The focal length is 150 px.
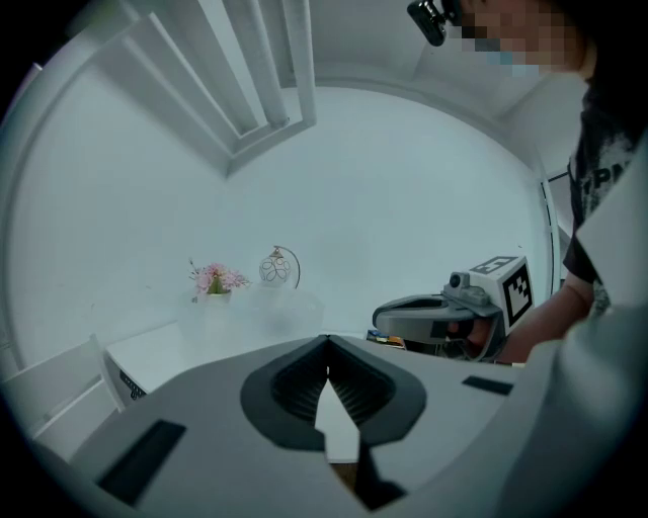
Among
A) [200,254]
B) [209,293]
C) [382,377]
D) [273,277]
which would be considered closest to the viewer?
[382,377]

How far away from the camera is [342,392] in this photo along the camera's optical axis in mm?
83

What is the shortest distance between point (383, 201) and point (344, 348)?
2.713ft

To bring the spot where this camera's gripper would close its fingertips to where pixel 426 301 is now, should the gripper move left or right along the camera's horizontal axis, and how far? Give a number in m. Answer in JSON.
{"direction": "right", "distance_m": 0.132}

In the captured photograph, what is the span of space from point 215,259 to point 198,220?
243 millimetres

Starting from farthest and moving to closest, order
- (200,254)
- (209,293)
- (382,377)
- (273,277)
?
1. (200,254)
2. (273,277)
3. (209,293)
4. (382,377)

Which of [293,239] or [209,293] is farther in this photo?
[293,239]

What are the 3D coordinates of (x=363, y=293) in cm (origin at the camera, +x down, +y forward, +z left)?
(17.1, 74.8, -19.4)

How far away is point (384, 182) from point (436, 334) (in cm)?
84.8

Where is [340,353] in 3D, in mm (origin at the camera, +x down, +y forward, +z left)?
(60, 89, -10)

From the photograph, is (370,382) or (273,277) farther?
(273,277)

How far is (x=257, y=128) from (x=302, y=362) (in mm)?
1301

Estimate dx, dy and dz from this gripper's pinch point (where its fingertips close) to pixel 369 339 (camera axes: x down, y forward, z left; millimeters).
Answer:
(306, 522, -188)

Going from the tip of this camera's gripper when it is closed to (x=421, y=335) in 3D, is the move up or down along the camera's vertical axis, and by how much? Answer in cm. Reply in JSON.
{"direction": "down", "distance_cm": 2.4}

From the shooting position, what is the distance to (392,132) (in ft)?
2.56

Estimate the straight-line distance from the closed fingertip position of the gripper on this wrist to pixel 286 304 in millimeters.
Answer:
624

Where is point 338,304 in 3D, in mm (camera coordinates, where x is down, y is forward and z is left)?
(221, 749, -66)

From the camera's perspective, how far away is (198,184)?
60.1 centimetres

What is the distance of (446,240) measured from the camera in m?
0.75

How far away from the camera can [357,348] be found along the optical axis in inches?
3.39

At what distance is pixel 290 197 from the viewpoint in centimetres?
77.8

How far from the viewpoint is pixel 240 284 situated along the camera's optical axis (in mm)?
399

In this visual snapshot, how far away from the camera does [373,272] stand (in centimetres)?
75.1

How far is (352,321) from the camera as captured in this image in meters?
0.74

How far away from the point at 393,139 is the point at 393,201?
0.46m

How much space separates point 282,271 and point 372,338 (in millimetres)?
495
